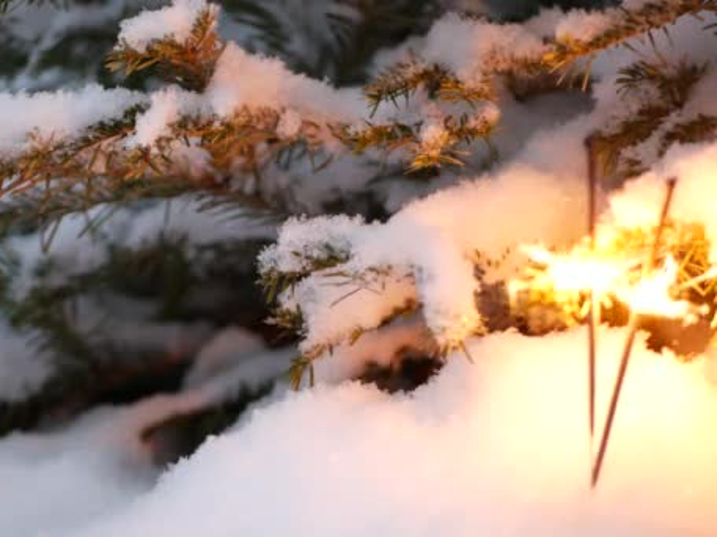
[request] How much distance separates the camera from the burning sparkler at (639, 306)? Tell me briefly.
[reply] Looks like 535 millimeters.
